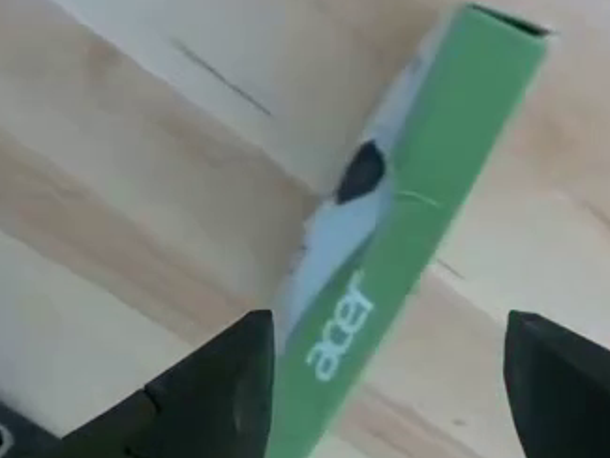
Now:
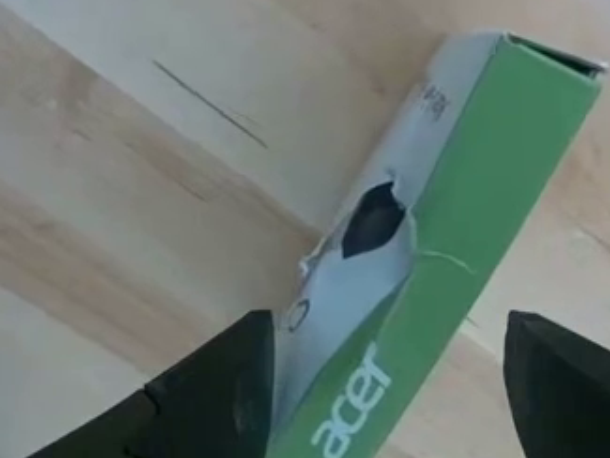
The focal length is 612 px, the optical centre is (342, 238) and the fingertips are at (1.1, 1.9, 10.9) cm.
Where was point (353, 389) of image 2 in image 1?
[341, 314]
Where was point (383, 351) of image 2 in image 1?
[366, 280]
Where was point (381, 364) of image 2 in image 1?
[364, 291]
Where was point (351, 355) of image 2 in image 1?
[339, 285]
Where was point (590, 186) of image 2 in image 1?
[573, 151]
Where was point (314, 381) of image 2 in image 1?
[307, 311]
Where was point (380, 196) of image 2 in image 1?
[366, 151]
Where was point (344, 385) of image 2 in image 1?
[333, 311]
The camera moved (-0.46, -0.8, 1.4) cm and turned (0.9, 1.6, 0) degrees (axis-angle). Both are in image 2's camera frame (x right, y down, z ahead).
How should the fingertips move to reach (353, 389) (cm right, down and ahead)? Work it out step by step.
Match in image 1: (341, 314)
Lens distortion: small
With the camera's turn undone = (341, 314) rotated by (-0.9, -1.6, 0) degrees = (324, 324)
Shift in y = 324 - 389 = -65 px
Pixels from centre = 324 - 238 = 86 px
Depth = (focal length * move down - pixels from centre * move ahead) / shift = (612 * (-0.8) - 86 * 1.4) / (-65) = (-489.6 - 120.4) / (-65) = -610 / (-65) = 9.4 cm
Right of the camera = (x - centre x) * depth / focal length = (353 - 342) * 9.4 / 612 = 0.2 cm
Down from the camera = (y - centre y) * depth / focal length = (389 - 238) * 9.4 / 612 = 2.3 cm
From the fingertips = (right, down, depth) - fingertips = (0.2, 2.3, 9.4) - (1.1, 1.9, 10.9) = (-0.9, 0.4, -1.5) cm
Is that point where the fingertips would close? yes
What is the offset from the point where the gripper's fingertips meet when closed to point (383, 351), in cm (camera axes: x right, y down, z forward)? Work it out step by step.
Match in image 1: (366, 280)
Lens distortion: small
With the camera's turn undone = (366, 280) rotated by (-0.9, -1.6, 0) degrees = (349, 290)
Shift in y = 290 - 351 = -61 px
Pixels from centre = 290 - 238 = 52 px
Depth = (focal length * move down - pixels from centre * move ahead) / shift = (612 * (-0.8) - 52 * 1.4) / (-61) = (-489.6 - 72.8) / (-61) = -562.4 / (-61) = 9.2 cm
Right of the camera = (x - centre x) * depth / focal length = (383 - 342) * 9.2 / 612 = 0.6 cm
Down from the camera = (y - centre y) * depth / focal length = (351 - 238) * 9.2 / 612 = 1.7 cm
From the fingertips = (right, down, depth) - fingertips = (0.6, 1.7, 9.2) - (1.1, 1.9, 10.9) = (-0.5, -0.2, -1.7) cm
Is that point where the fingertips would close? yes
